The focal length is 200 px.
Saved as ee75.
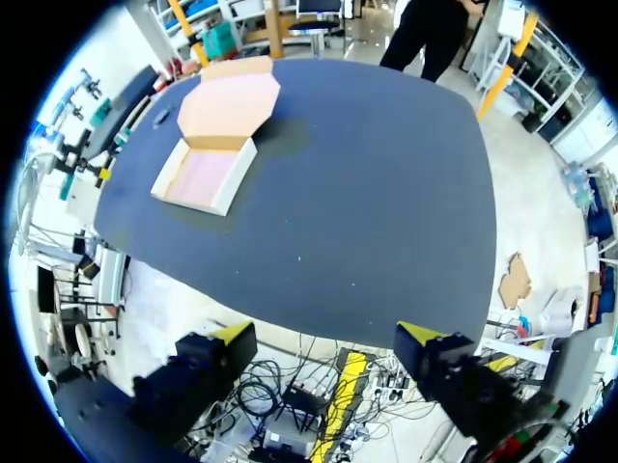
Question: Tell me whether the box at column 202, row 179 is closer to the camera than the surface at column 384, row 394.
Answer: Yes

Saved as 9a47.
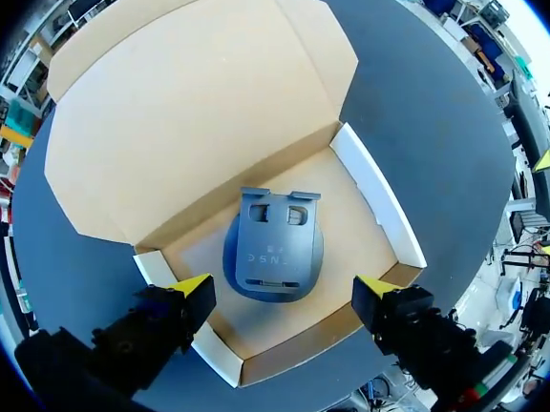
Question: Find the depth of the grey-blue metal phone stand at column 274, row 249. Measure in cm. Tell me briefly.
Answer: Approximately 14.3 cm.

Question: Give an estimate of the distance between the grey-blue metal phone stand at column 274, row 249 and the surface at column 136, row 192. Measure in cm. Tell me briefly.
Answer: Looks like 10.4 cm.

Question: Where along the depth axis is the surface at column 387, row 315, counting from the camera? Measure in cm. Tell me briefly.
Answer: It's roughly 6.1 cm from the lens.

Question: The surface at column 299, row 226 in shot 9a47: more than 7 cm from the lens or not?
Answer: Yes

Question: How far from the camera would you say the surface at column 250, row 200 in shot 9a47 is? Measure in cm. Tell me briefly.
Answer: I'd say 14.6 cm.

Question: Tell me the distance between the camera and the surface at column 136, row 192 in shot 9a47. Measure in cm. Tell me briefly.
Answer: Approximately 10.9 cm.

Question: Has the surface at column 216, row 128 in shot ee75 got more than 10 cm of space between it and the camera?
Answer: Yes

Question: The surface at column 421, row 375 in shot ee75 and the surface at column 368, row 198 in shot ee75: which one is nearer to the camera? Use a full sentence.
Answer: I'd say the surface at column 421, row 375 in shot ee75.

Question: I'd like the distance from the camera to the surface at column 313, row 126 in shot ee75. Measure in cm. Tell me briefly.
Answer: 34.9 cm from the camera.

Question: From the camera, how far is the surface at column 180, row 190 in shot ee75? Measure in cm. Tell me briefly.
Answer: It's about 33.5 cm away.

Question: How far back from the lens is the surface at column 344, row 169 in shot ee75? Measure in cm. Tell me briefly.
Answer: Somewhere near 32.3 cm.

